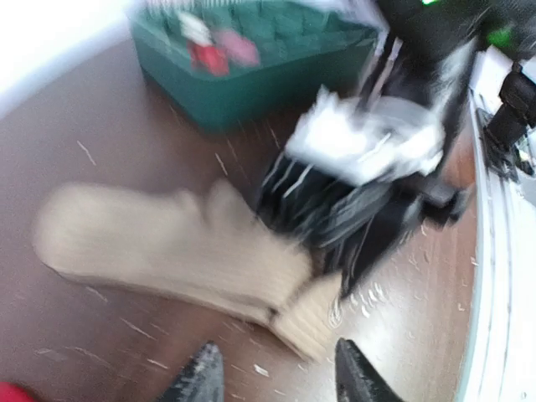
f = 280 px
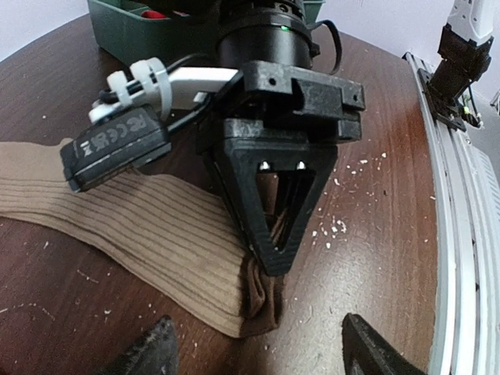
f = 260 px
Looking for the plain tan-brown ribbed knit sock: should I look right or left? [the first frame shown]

left

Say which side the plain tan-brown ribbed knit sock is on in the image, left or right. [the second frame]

left

